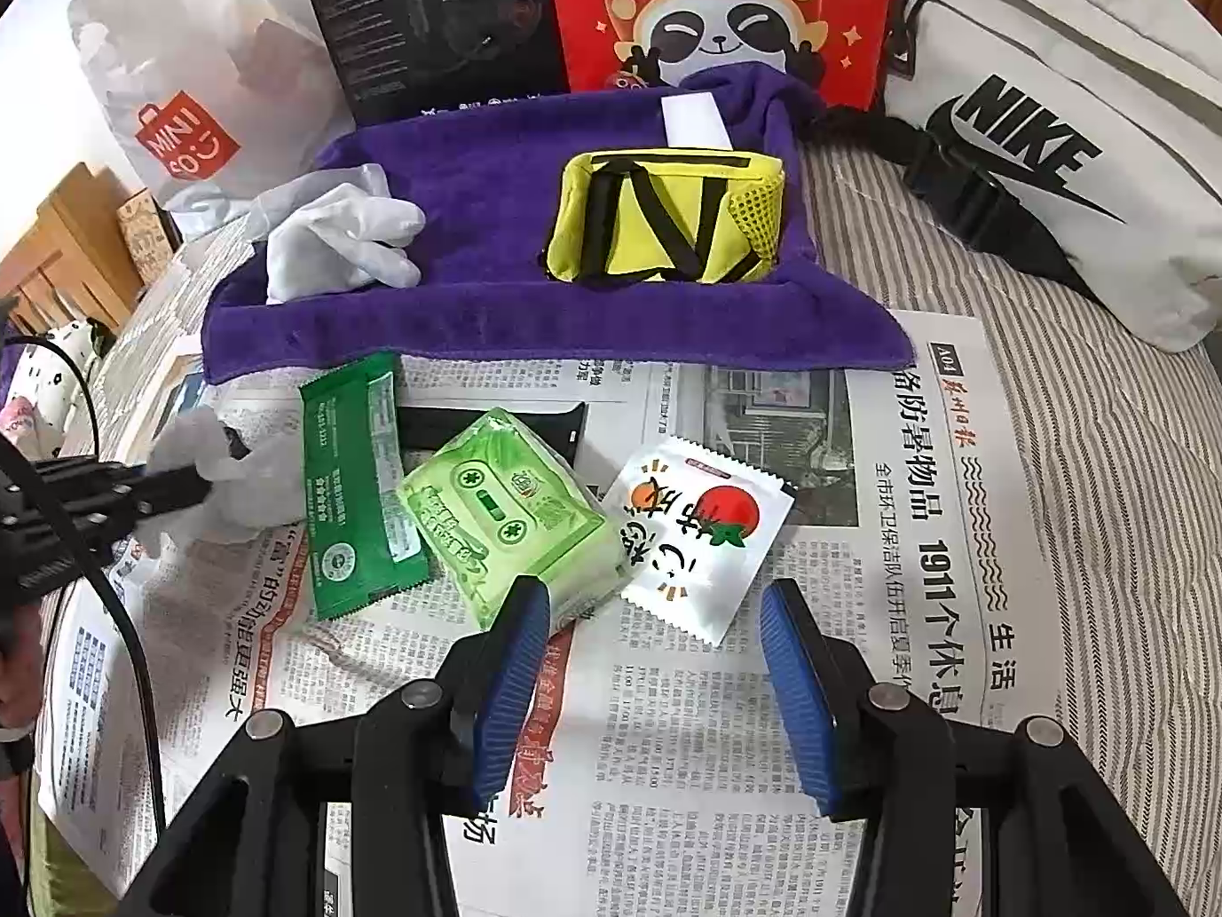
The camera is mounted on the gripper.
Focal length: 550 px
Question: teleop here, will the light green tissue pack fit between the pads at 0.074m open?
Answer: yes

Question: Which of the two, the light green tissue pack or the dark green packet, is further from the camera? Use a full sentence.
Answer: From the camera's viewpoint, the farther of the light green tissue pack and the dark green packet is the dark green packet.

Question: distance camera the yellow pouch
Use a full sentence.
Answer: The range from the camera to the yellow pouch is 0.23m.

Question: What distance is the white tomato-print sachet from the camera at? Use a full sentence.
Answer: The white tomato-print sachet is at a depth of 0.19m.

